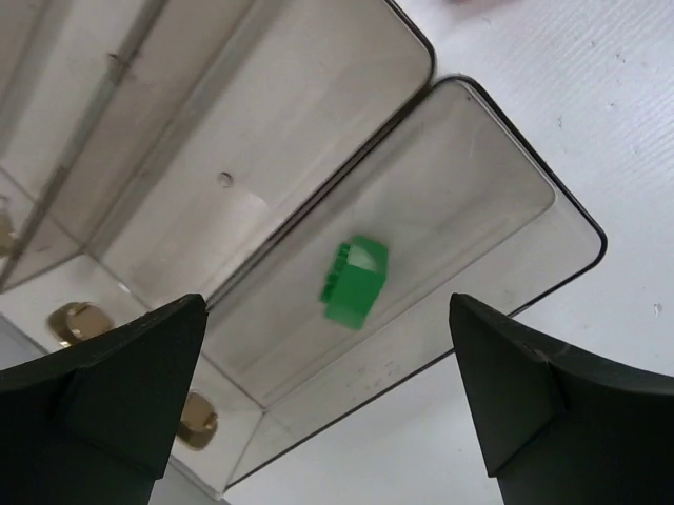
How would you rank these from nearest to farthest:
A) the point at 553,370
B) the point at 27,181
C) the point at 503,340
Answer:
the point at 553,370 → the point at 503,340 → the point at 27,181

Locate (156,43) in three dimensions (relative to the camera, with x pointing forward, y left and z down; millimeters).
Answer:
(193, 87, -102)

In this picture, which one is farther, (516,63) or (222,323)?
(222,323)

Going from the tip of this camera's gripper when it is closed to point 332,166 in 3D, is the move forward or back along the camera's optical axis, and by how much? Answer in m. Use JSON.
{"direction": "forward", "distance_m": 0.048}

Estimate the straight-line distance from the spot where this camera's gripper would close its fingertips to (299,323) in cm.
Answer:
9.6

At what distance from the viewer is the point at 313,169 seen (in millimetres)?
201

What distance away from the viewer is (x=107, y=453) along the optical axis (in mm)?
90

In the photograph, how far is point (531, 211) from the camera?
18.5 centimetres

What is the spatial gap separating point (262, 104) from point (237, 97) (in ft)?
0.043

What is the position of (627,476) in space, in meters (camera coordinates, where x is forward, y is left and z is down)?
(0.062, -0.043, 0.033)

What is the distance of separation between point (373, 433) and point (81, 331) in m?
0.185

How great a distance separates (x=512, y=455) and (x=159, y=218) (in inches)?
8.26

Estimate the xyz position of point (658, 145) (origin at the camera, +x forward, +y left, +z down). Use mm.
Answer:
(164, -128, -45)

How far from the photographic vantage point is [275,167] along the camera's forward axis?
0.672ft

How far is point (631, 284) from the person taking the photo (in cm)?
18.8

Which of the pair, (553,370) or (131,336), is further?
(131,336)

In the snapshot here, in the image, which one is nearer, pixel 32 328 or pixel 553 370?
pixel 553 370

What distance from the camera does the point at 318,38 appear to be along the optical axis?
0.578 ft

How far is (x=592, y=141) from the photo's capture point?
6.63 inches

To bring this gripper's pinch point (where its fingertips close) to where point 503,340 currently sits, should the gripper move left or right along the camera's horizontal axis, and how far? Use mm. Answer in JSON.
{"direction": "right", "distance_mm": 46}

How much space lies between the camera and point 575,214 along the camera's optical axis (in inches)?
7.14

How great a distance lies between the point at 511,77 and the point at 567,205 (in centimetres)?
6.1

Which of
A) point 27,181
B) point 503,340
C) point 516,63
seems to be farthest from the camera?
point 27,181

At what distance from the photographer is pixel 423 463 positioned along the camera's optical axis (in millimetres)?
266

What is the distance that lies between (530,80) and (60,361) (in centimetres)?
18.3

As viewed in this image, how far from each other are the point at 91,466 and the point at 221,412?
18.4 cm

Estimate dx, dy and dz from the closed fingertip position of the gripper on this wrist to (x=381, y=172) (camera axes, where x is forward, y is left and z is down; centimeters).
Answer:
(4.4, -2.5, -5.7)
